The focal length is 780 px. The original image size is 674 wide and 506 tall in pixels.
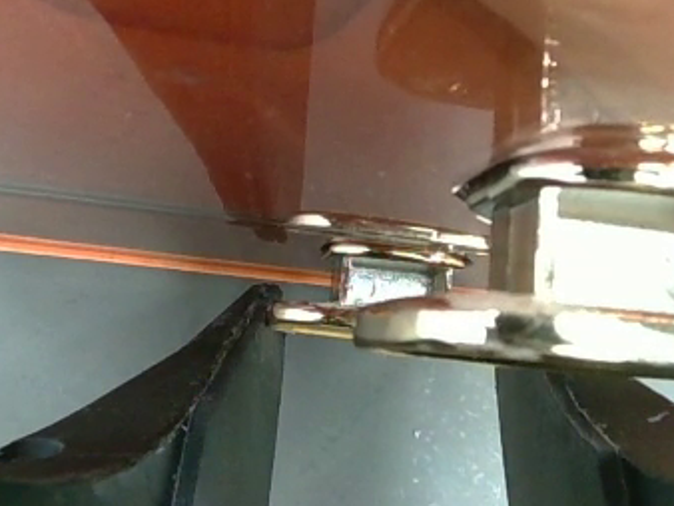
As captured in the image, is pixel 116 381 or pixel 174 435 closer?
pixel 174 435

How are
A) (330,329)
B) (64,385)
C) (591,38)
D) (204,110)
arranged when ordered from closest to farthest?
(591,38) < (204,110) < (330,329) < (64,385)

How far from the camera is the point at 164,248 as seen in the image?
159 mm

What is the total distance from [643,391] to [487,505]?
0.282 feet

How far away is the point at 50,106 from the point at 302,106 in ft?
0.084

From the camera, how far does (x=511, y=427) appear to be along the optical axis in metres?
0.125

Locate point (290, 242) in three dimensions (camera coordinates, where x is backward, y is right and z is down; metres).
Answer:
(-0.135, -0.008, -0.002)

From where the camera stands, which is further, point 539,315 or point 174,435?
point 174,435

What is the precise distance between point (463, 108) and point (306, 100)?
1.4 cm

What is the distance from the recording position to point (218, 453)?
3.78 inches

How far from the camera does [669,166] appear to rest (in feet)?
0.202

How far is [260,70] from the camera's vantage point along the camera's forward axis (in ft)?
0.215

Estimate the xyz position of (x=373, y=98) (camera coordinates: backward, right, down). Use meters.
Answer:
(-0.069, 0.003, -0.014)

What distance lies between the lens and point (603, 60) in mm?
56

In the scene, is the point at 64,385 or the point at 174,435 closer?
the point at 174,435

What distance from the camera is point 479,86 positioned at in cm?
6.3

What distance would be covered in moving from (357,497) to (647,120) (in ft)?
0.391

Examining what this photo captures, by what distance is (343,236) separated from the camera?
0.409ft

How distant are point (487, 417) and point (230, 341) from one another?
79mm

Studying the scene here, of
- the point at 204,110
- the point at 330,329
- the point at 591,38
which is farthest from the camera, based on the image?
the point at 330,329

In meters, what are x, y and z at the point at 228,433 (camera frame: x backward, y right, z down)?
(-0.101, -0.014, 0.023)

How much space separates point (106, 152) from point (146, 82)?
22 mm

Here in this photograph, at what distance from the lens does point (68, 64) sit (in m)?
0.068
